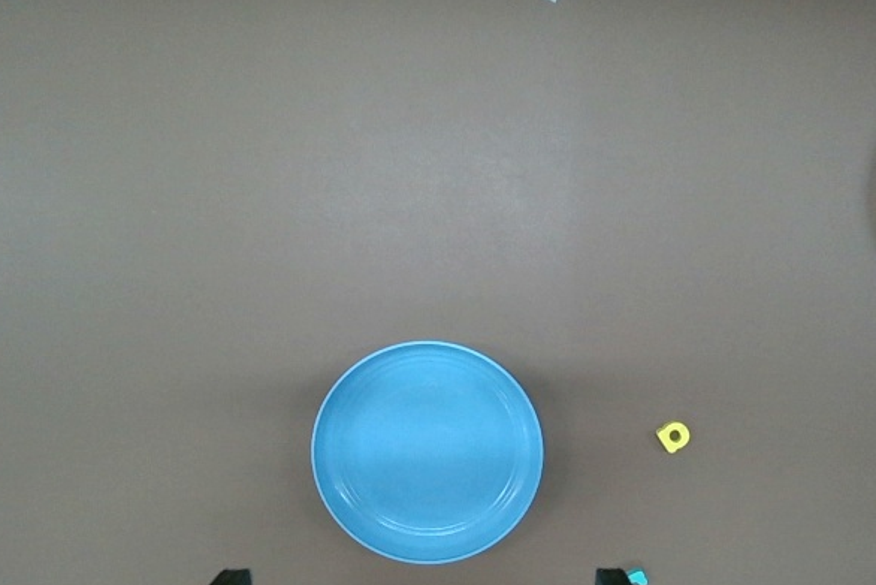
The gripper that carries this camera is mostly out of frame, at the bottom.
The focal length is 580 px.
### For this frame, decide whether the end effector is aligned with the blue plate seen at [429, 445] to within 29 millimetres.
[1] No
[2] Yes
[1] No

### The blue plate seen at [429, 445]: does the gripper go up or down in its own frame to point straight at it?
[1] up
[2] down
[2] down

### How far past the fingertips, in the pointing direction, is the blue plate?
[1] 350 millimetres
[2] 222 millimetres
[1] 350 millimetres

